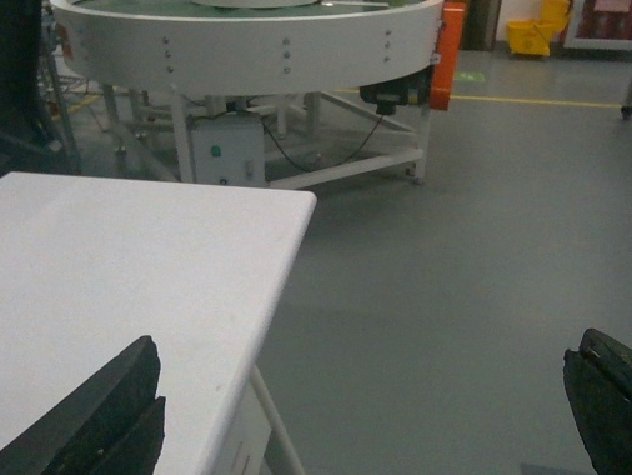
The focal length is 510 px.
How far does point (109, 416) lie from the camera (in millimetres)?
80

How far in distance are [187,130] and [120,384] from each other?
1788 mm

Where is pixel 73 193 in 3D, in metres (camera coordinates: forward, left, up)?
(0.734, 0.351, 0.064)

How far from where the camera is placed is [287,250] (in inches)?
23.55

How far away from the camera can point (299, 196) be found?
71.0cm

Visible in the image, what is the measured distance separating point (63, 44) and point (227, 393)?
187.8cm

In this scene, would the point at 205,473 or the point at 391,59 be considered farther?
the point at 391,59

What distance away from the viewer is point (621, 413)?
0.282 feet

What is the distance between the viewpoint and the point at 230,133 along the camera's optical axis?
70.53 inches

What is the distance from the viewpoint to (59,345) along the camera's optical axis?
1.523 feet

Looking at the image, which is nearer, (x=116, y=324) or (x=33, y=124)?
(x=116, y=324)

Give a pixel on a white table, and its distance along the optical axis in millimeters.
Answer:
(78, 279), 553 millimeters

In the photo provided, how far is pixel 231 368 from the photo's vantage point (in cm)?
43.6

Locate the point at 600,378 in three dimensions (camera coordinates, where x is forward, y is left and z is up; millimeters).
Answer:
(91, -52, -26)

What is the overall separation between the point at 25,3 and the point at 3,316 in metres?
1.122

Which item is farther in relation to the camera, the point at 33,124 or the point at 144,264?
the point at 33,124

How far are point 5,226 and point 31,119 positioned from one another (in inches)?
37.42

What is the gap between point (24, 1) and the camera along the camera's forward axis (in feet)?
4.185
